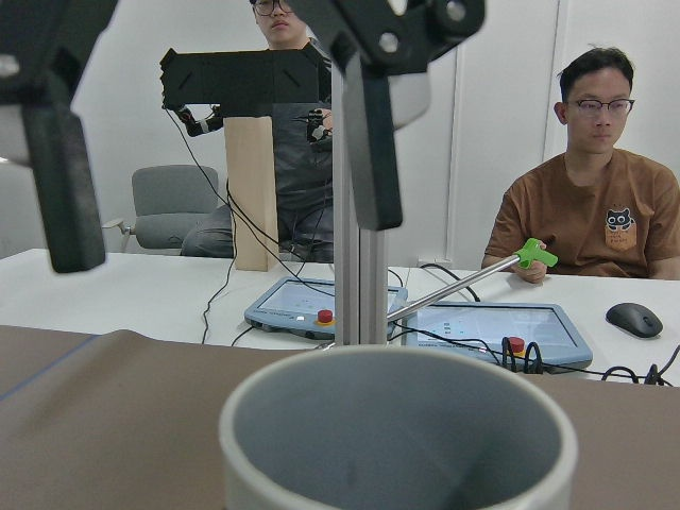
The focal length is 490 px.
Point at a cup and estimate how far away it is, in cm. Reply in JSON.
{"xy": [359, 427], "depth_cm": 15.7}
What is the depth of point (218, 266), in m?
1.36
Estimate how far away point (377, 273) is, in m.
0.58
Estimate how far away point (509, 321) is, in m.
0.92
